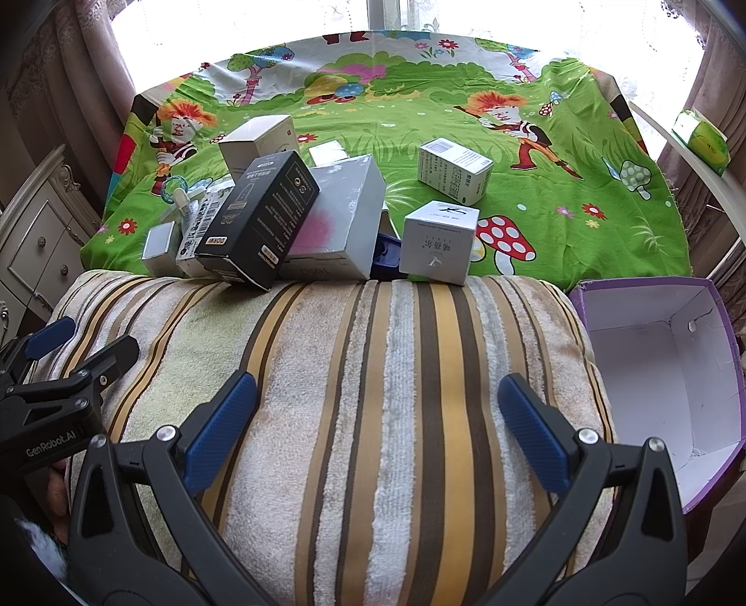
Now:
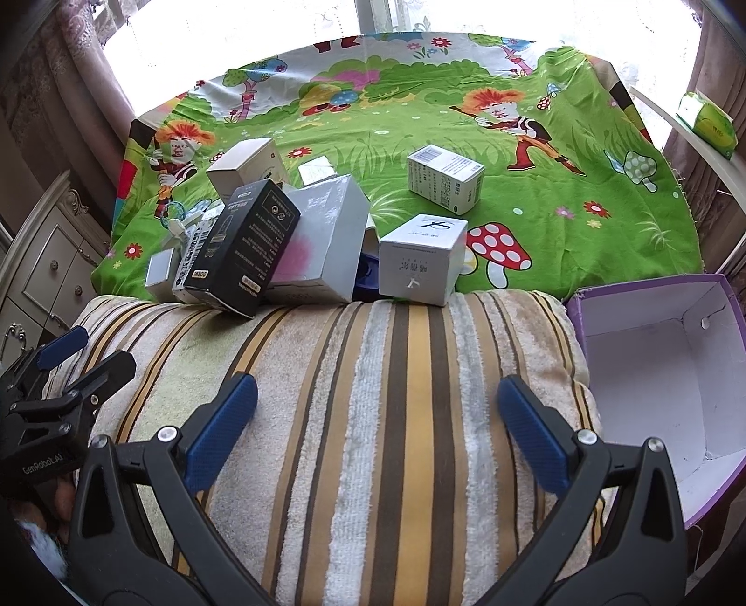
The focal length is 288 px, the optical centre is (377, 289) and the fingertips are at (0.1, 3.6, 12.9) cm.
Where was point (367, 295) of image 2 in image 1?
[384, 274]
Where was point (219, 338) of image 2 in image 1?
[232, 310]
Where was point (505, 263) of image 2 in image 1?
[511, 253]
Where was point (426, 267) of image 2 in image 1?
[450, 246]
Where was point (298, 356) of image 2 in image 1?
[324, 328]
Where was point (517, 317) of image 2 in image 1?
[532, 298]
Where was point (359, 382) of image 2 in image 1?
[392, 353]
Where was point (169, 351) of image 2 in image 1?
[175, 325]
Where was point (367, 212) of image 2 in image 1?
[384, 194]
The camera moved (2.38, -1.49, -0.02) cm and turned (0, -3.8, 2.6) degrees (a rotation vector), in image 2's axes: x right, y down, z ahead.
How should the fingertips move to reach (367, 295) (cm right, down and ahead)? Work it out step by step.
In image 1: (384, 274)
Lens distortion: small
Without the rotation = (384, 274) rotated by (0, 3.8, -2.6) degrees = (402, 273)
Shift in x = 402 - 367 = 35 px
Pixels from centre = 402 - 377 = 25 px
Depth = (focal length * move right - pixels from centre * move ahead) / shift = (288 * 2.38 - 25 * (-0.02)) / 35 = (685.44 - (-0.5)) / 35 = 685.94 / 35 = 19.6 cm
Right of the camera = (x - centre x) * depth / focal length = (367 - 377) * 19.6 / 288 = -0.7 cm
Down from the camera = (y - centre y) * depth / focal length = (295 - 289) * 19.6 / 288 = 0.4 cm
Offset = (right, down, depth) - fingertips = (-0.7, 0.4, 19.6) - (0.1, 3.6, 12.9) = (-0.8, -3.2, 6.7) cm
Between the fingers? no
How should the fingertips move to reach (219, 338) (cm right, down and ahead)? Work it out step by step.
In image 1: (232, 310)
Lens distortion: too large to triangulate
Estimated depth: about 14.5 cm
Right of the camera: about -9.0 cm
Down from the camera: about 2.8 cm
Offset = (right, down, depth) - fingertips = (-9.0, 2.8, 14.5) - (0.1, 3.6, 12.9) = (-9.1, -0.8, 1.6) cm
Between the fingers? no
